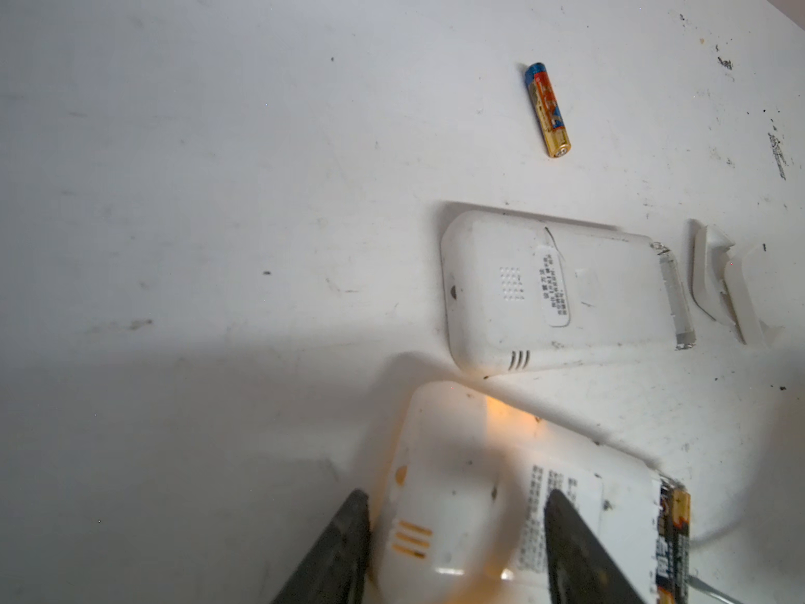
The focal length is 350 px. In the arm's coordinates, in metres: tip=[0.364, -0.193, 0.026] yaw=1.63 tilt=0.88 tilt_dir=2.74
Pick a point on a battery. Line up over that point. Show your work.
Battery: pixel (536, 76)
Spot straight below the gripper: (452, 508)
Gap right in the picture ≈ 0.047 m
Gap up in the picture ≈ 0.167 m
Picture right, in the arm's axes = (cos(yaw), sin(yaw)) = (cos(1.63), sin(1.63)) = (-0.059, 0.998)
Picture up, in the arm's axes = (-sin(yaw), cos(yaw)) = (-0.998, -0.059)
Move = gap right × picture right + gap up × picture up = 0.047 × (-0.059, 0.998) + 0.167 × (-0.998, -0.059) = (-0.169, 0.037) m
Target = tip + move = (0.364, -0.193) + (-0.169, 0.037) = (0.195, -0.156) m
Distance to move = √((-0.169)² + 0.037²) = 0.173 m
Already lined up (within 0.02 m)? 0.173 ≥ 0.02, so no
